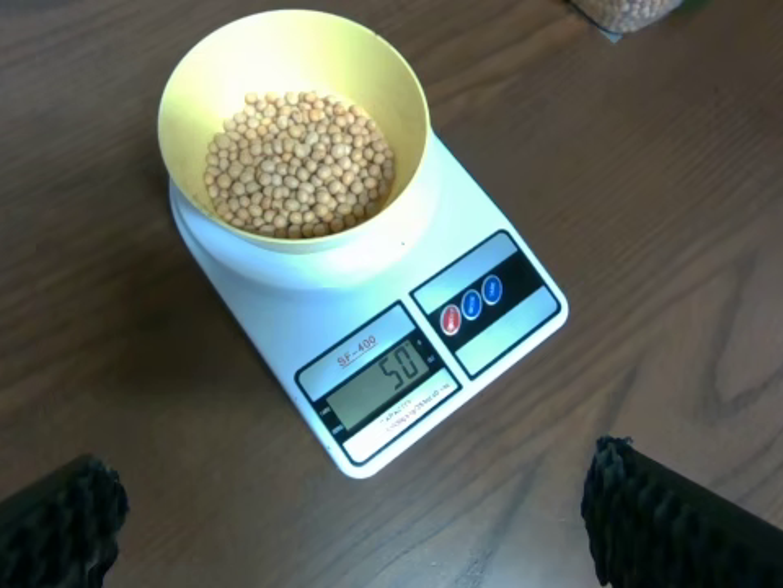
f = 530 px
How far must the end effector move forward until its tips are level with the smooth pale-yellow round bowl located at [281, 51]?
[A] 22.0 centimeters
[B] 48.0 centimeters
A

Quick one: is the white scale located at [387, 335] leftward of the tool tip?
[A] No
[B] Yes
A

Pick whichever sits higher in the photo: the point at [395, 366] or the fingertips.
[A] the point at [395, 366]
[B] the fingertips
A

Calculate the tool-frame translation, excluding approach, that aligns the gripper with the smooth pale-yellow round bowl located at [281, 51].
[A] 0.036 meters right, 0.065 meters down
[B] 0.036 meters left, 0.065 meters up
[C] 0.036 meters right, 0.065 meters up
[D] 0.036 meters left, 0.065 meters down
B

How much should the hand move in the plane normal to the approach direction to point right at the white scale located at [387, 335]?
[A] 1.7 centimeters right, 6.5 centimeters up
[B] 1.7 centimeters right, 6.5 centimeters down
B

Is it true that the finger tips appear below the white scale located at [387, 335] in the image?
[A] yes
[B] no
A

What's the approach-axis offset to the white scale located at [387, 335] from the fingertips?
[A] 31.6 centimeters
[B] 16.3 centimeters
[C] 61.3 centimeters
B

